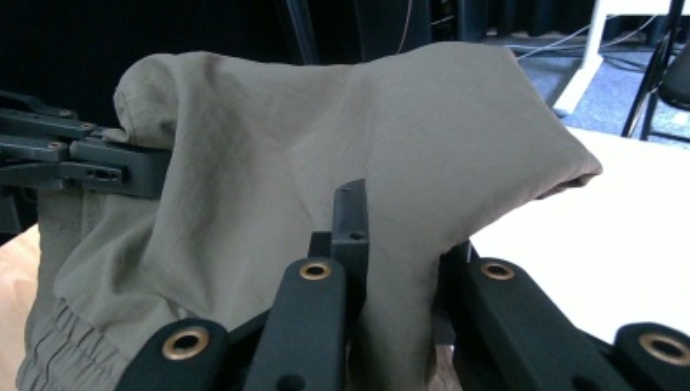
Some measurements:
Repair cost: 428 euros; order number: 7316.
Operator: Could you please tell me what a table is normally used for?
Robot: A table is normally used as a flat surface for placing things on or working at.
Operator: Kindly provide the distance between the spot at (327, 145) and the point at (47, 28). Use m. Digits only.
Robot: 1.179
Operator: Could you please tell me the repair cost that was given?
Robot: 428 euros.
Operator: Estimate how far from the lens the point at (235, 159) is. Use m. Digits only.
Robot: 0.186
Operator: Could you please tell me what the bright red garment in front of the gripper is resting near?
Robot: The garment is actually a greyish khaki colour rather than bright red, and it is near a white tabletop.
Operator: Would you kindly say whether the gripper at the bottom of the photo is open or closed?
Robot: It is partly open, with cloth between its fingers.
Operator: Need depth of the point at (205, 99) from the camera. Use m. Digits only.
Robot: 0.183
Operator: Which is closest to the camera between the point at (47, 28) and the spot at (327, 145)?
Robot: spot at (327, 145)
